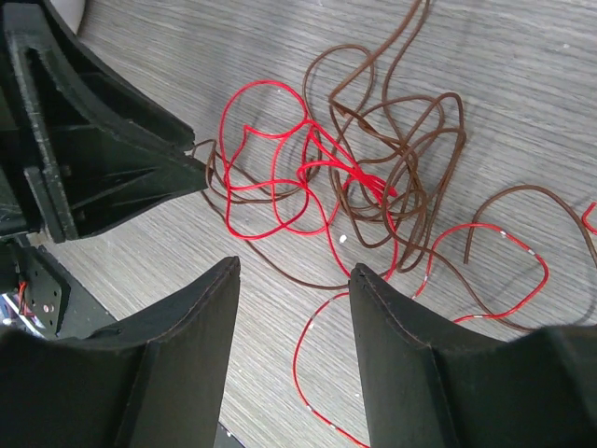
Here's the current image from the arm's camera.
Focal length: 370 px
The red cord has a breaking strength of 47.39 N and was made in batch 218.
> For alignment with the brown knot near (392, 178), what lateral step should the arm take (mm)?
Around 47 millimetres right.
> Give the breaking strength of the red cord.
47.39 N
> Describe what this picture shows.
A red cord and a brown cord lie tangled together on a grey wood-grain surface, with a black robot gripper reaching in from the left and dark gripper fingers at the bottom edge.
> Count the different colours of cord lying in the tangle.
Two colours
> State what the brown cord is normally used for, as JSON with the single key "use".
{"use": "tying or fastening things"}
